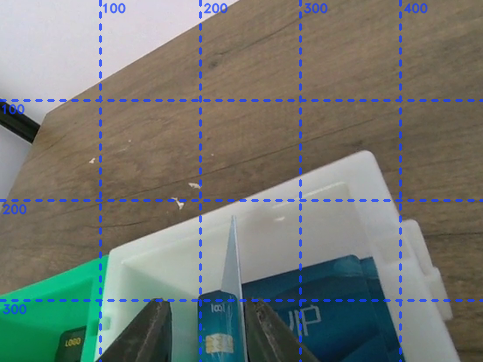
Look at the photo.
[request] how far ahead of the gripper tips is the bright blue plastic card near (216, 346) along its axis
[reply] 1.6 inches
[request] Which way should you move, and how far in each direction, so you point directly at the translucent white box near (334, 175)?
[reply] Right by 1.6 inches / up by 1.2 inches
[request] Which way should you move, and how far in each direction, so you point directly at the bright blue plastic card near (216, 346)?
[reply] Right by 0.2 inches / down by 2.3 inches
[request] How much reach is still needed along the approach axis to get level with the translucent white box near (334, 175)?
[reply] 1.3 inches
